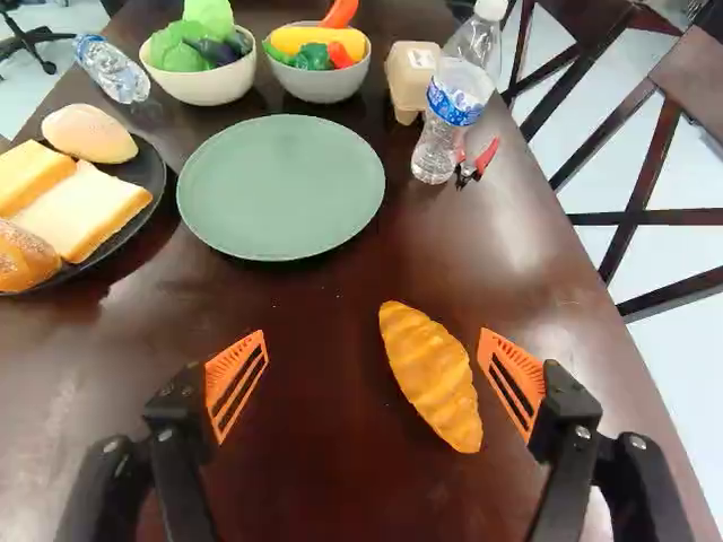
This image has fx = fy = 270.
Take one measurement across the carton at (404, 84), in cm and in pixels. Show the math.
Actual size ~ 13.7 cm
Edges: (396, 119), (416, 41)
Size in pixels = sqrt((416 - 396)**2 + (119 - 41)**2) = 81 px
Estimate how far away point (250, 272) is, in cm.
30.0
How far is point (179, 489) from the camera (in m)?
0.085
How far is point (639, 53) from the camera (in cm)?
247.3
